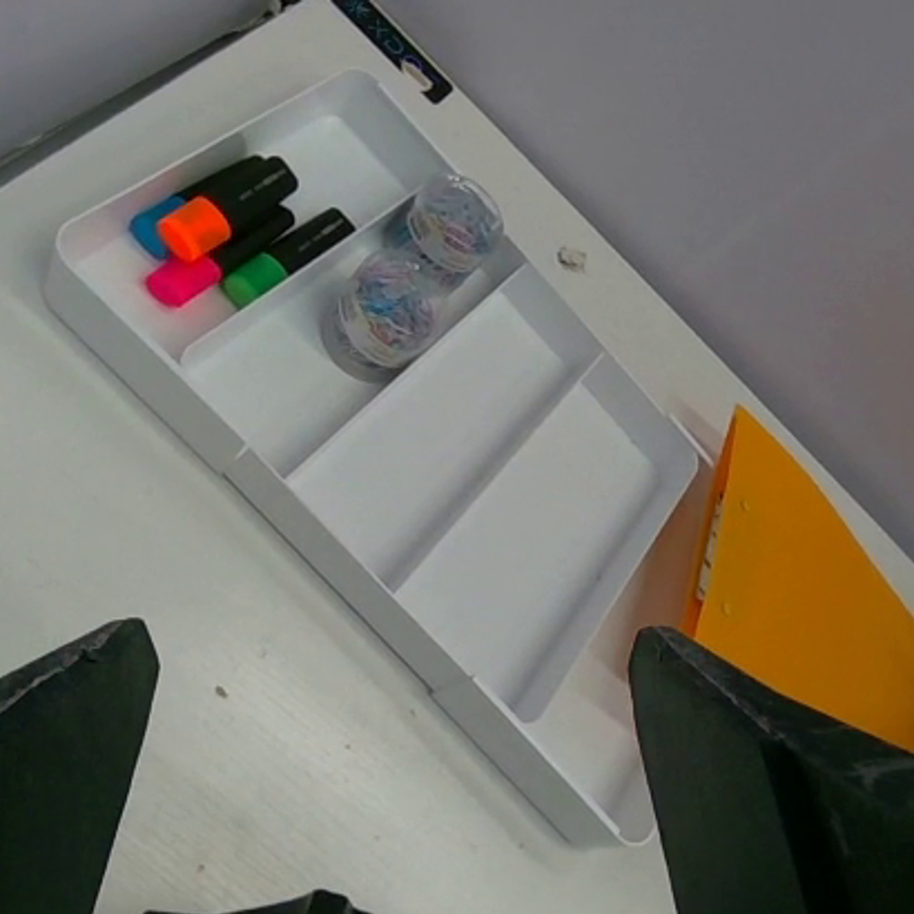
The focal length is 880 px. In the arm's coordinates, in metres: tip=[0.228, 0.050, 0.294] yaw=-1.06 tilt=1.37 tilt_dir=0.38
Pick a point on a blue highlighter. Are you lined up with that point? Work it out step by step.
Blue highlighter: at (148, 224)
Spot straight below the gripper: (54, 827)
Error right in the image: about -0.011 m (measured parallel to the ground, though from here the point appears right of the landing spot)
Error up in the image: about 0.310 m
Image right, in the arm's axes = (cos(yaw), sin(yaw)) = (cos(-1.06), sin(-1.06)) = (0.489, -0.872)
Image up, in the arm's axes = (-sin(yaw), cos(yaw)) = (0.872, 0.489)
Move = error right * image right + error up * image up = -0.011 * (0.489, -0.872) + 0.310 * (0.872, 0.489) = (0.265, 0.161) m
Goal = tip + move = (0.228, 0.050) + (0.265, 0.161) = (0.493, 0.211) m
Length of the move = sqrt(0.265^2 + 0.161^2) = 0.310 m
Lined up (within 0.02 m)? 0.310 >= 0.02, so no
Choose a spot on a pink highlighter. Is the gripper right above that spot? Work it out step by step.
Pink highlighter: at (177, 279)
Spot straight below the gripper: (54, 827)
Error right in the image: about 0.009 m
Error up in the image: about 0.280 m
Image right, in the arm's axes = (cos(yaw), sin(yaw)) = (cos(-1.06), sin(-1.06)) = (0.489, -0.872)
Image up, in the arm's axes = (-sin(yaw), cos(yaw)) = (0.872, 0.489)
Move = error right * image right + error up * image up = 0.009 * (0.489, -0.872) + 0.280 * (0.872, 0.489) = (0.249, 0.129) m
Goal = tip + move = (0.228, 0.050) + (0.249, 0.129) = (0.477, 0.179) m
Length of the move = sqrt(0.249^2 + 0.129^2) = 0.280 m
Lined up (within 0.02 m)? 0.280 >= 0.02, so no
